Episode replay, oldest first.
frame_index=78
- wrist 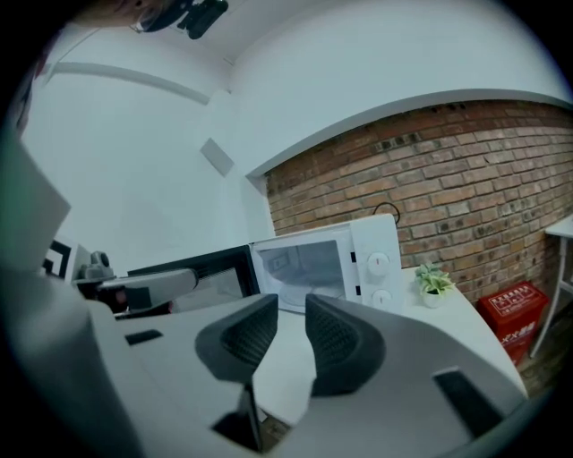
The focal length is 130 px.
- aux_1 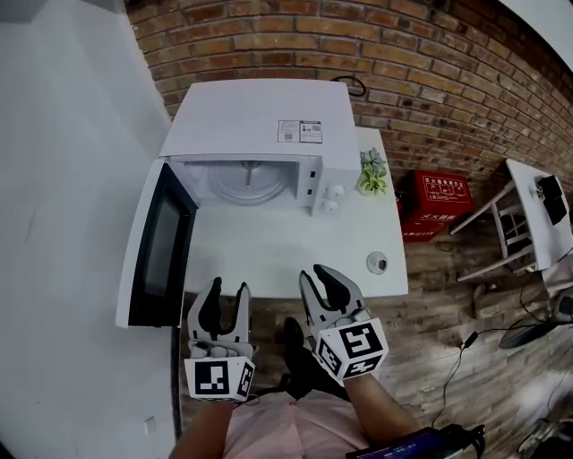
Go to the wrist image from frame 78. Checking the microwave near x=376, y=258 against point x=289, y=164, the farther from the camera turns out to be point x=289, y=164.
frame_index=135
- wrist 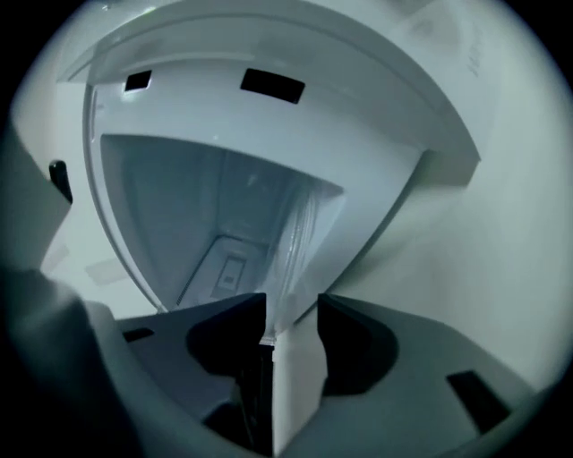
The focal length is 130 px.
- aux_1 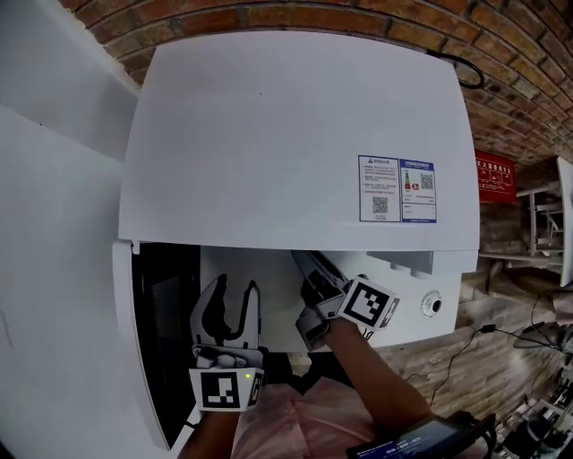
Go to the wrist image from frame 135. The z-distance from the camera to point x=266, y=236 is 41.2 centimeters.
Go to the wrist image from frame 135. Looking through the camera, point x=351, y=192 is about 6.1 centimeters away.
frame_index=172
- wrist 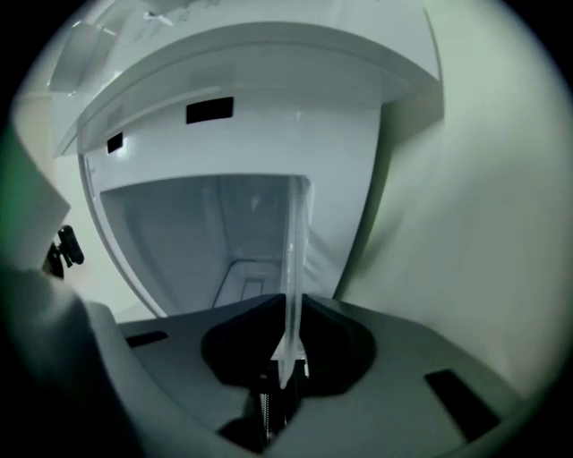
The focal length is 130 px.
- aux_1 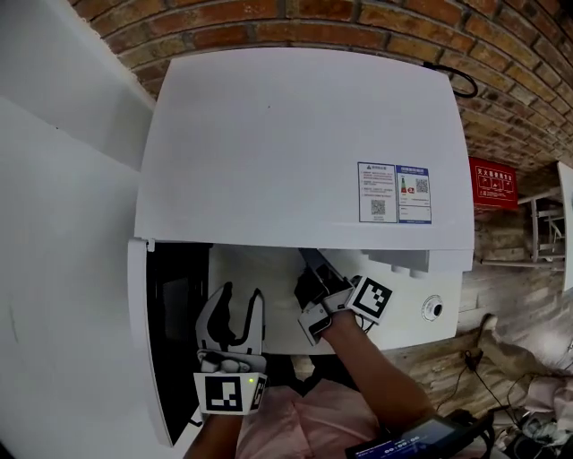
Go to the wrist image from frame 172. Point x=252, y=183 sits 29.9 centimeters from the camera.
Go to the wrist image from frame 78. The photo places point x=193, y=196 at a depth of 64.0 centimeters.
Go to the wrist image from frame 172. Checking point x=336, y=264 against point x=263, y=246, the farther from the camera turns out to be point x=263, y=246.
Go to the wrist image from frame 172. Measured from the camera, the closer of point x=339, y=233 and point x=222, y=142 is point x=222, y=142.
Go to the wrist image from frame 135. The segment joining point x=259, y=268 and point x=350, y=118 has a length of 36.4 centimeters.
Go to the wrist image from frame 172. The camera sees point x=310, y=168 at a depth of 6.3 centimeters.
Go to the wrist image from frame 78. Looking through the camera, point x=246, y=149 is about 72.5 centimeters away.
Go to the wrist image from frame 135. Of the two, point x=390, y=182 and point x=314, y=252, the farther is point x=314, y=252.
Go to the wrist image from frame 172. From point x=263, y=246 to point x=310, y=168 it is 35.3 centimeters.
